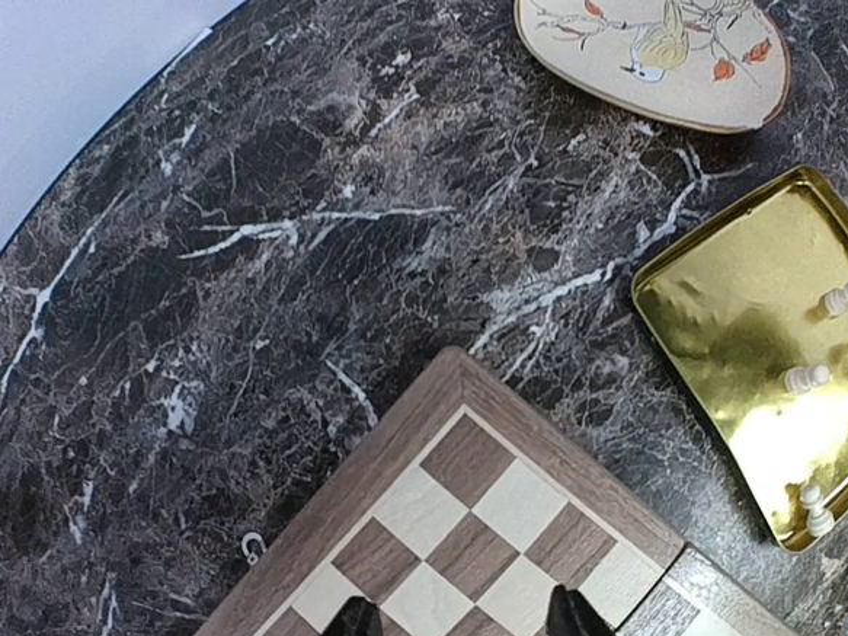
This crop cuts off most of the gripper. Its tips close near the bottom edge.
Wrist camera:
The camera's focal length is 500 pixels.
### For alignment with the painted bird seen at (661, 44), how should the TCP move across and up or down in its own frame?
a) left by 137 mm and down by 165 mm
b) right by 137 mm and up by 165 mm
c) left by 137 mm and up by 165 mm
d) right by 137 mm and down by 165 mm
b

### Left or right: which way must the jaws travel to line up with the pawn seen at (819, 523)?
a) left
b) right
b

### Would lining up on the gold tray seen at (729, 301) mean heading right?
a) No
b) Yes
b

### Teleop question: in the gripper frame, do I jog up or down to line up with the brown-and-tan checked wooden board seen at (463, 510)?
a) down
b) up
a

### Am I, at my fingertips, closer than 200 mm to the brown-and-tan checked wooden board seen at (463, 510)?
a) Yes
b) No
a

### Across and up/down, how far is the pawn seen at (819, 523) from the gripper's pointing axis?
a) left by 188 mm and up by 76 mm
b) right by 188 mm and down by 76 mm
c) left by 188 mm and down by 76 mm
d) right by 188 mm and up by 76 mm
b

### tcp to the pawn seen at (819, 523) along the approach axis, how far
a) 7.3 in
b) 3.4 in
b

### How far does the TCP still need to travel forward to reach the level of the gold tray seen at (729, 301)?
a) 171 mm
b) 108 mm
a

